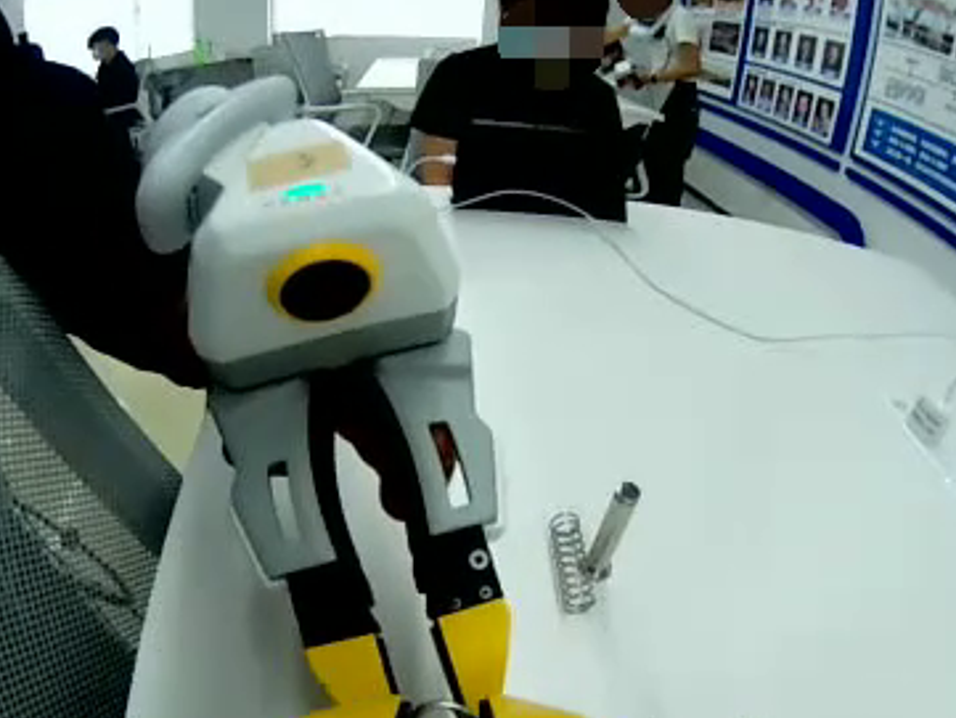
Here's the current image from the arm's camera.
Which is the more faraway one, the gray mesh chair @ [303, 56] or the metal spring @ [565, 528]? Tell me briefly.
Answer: The gray mesh chair sits farther back.
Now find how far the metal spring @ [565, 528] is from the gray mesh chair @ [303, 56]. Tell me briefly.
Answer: About 2.335 m, straight-line.
